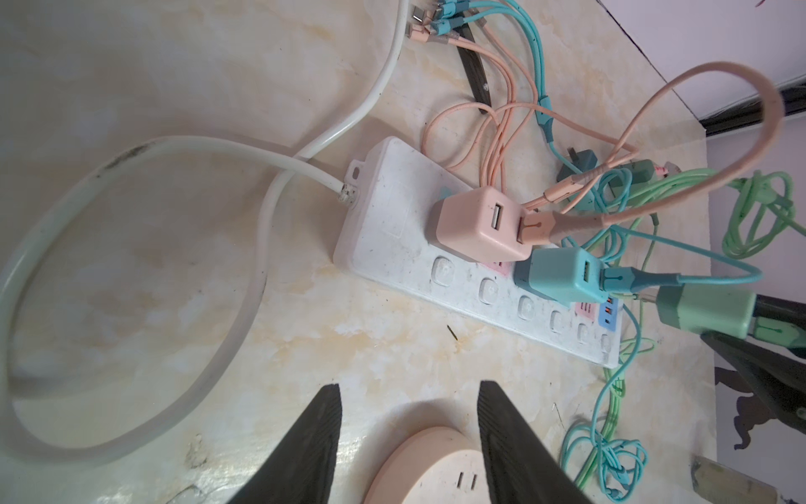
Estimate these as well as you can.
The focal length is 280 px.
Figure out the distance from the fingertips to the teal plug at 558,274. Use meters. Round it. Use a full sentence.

The teal plug at 558,274 lies roughly 0.13 meters from the fingertips.

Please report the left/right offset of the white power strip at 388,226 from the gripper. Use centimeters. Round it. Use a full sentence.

The TCP must translate sideways to align with the white power strip at 388,226, by 1 centimeter left.

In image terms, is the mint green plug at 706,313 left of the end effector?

no

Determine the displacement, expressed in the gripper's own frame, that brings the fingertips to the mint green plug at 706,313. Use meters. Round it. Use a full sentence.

The fingertips will meet the mint green plug at 706,313 after a gripper-frame move of 0.20 meters to the right, 0.04 meters down and 0.09 meters forward.

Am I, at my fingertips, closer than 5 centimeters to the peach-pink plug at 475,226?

no

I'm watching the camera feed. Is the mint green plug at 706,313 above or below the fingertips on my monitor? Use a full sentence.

The mint green plug at 706,313 appears above the fingertips in the camera image.

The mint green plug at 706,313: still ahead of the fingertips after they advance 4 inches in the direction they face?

no

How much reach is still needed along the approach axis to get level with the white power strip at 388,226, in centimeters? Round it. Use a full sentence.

The approach depth from the fingertips to the white power strip at 388,226 is about 8 centimeters.

